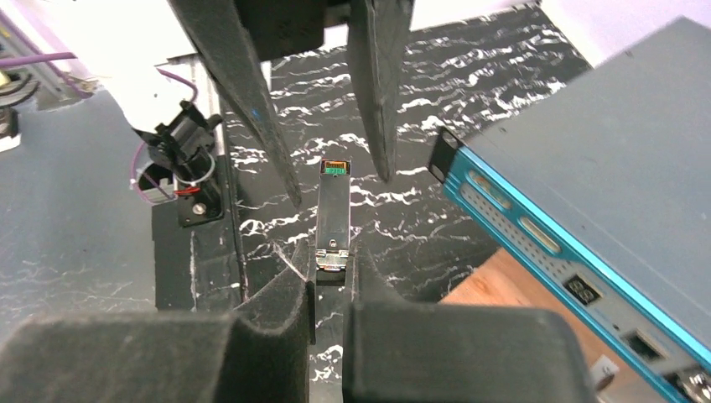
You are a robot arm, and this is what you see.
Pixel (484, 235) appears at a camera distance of 53.4cm.
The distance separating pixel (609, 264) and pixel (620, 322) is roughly 3.4cm.
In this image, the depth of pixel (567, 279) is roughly 19.5cm.
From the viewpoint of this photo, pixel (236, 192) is 58.8cm away.
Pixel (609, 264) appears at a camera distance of 17.3cm.
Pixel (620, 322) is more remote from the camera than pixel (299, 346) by 12.1cm.
